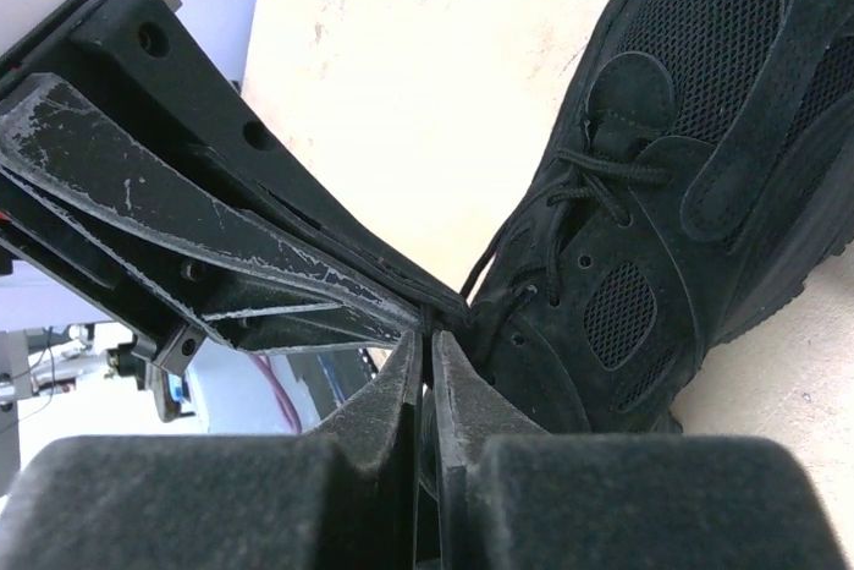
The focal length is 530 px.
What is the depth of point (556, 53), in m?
0.26
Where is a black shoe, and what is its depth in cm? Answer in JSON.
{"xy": [733, 130], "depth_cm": 13.3}
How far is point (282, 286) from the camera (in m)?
0.16
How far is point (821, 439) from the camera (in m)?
0.18
